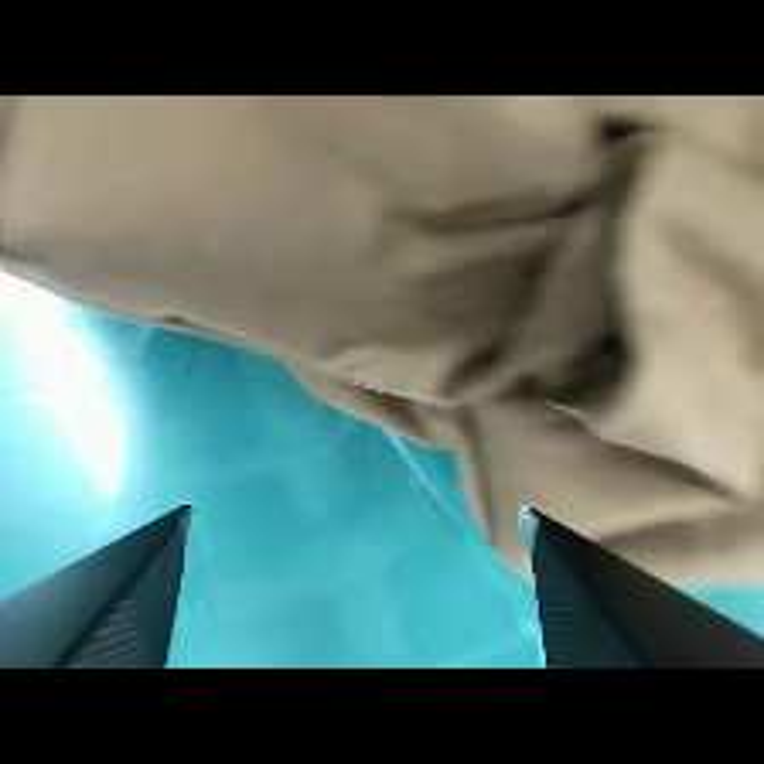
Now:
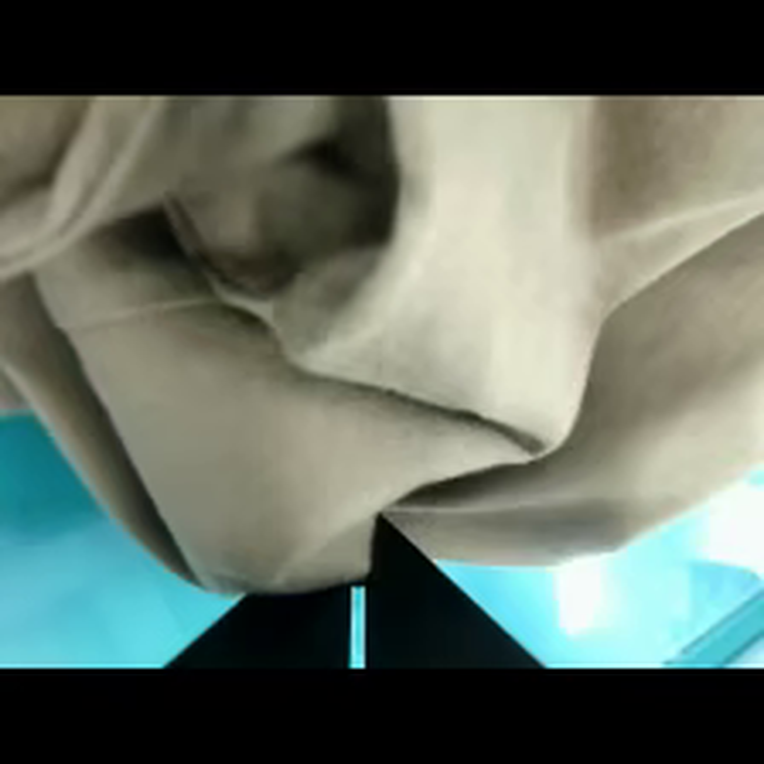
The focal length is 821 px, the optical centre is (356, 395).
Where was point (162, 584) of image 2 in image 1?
[483, 552]
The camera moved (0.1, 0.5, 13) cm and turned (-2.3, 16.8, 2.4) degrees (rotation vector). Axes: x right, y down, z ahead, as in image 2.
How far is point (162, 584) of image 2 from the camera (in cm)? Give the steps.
In image 1: (483, 552)
Lens distortion: small
With the camera's turn undone = (483, 552) rotated by (2.3, -16.8, -2.4) degrees = (246, 517)
Shift in x = 246 - 162 = 84 px
Pixels from centre = 246 - 356 = -110 px
Depth = (focal length * move right - pixels from centre * move ahead) / shift = (821 * 0.1 - (-110) * 13) / 84 = (82.1 - (-1430)) / 84 = 1512.1 / 84 = 18.0 cm
